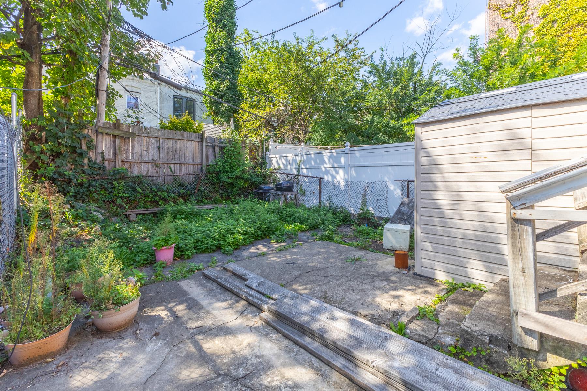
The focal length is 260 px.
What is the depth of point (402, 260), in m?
3.58
